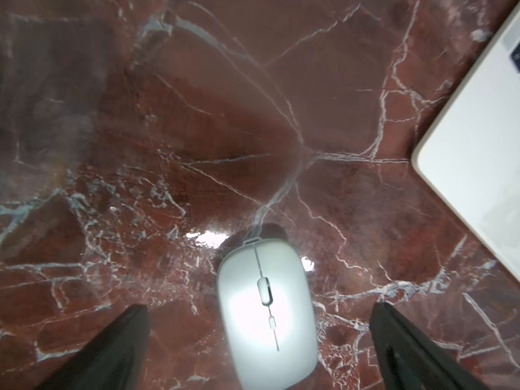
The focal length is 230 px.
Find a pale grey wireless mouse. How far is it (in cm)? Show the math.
Location: (267, 309)
Edge pixels: (223, 323), (312, 305)
Size in pixels = √((312 - 223)² + (323 - 305)²) = 91 px
Physical size ≈ 5.5 cm
Depth = focal length × physical size / size in pixels = 230 × 5.5 / 91 = 13.9 cm
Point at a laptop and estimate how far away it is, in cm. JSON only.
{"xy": [503, 154], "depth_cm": 17.3}
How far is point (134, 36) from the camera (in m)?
0.115
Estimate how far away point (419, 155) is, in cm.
15.4
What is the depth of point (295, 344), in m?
0.147
